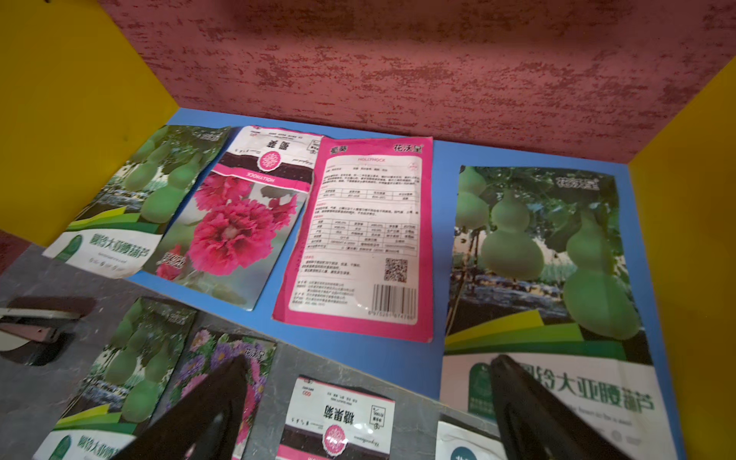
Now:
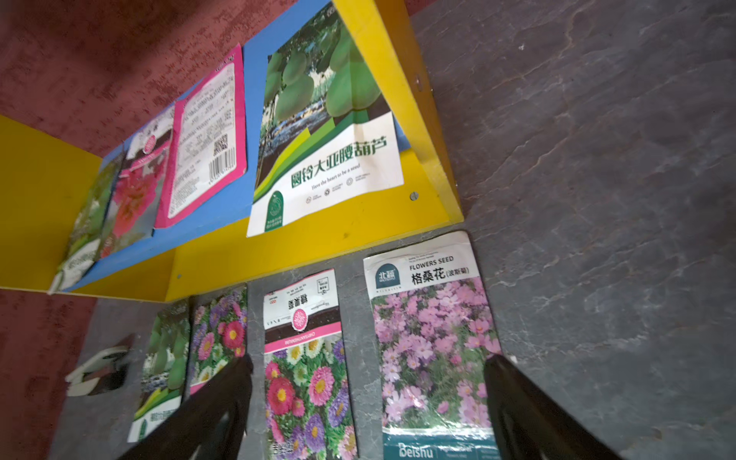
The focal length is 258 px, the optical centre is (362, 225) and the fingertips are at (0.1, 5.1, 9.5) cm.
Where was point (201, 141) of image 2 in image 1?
[361, 233]
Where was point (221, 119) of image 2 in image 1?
[398, 228]
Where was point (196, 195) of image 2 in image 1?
[345, 312]
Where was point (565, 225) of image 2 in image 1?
out of view
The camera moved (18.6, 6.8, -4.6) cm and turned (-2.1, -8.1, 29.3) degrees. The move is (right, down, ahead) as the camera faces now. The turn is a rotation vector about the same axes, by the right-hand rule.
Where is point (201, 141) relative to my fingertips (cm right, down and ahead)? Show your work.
Same point in image 1: (361, 233)
Lens distortion: small
Corrected for the turn = (361, 233) rotated by (2.1, 8.1, -29.3) degrees = (398, 214)
Disparity in x = 398 - 201 = 197 px
Pixels from centre = 398 - 362 = 36 px
Depth = (focal length * move right - pixels from centre * move ahead) / disparity = (258 * 18.6 - 36 * (-4.6)) / 197 = (4798.8 - (-165.6)) / 197 = 4964.4 / 197 = 25.2 cm
Right of the camera ~ -15.8 cm
Down from the camera ~ -7.6 cm
From the fingertips = (right, down, depth) - fingertips = (-15.8, -7.6, 25.2) - (0.1, 5.1, 9.5) = (-15.9, -12.7, 15.7) cm
Between the fingers? no
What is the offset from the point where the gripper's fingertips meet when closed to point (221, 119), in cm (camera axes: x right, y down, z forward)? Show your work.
Same point in image 1: (398, 228)
Lens distortion: small
Corrected for the turn = (398, 228) rotated by (2.1, 8.1, -29.3) degrees = (429, 191)
Disparity in x = 429 - 221 = 208 px
Pixels from centre = 429 - 362 = 67 px
Depth = (focal length * move right - pixels from centre * move ahead) / disparity = (258 * 18.6 - 67 * (-4.6)) / 208 = (4798.8 - (-308.2)) / 208 = 5107 / 208 = 24.6 cm
Right of the camera ~ -13.5 cm
Down from the camera ~ -9.4 cm
From the fingertips = (right, down, depth) - fingertips = (-13.5, -9.4, 24.6) - (0.1, 5.1, 9.5) = (-13.6, -14.5, 15.1) cm
Between the fingers? no
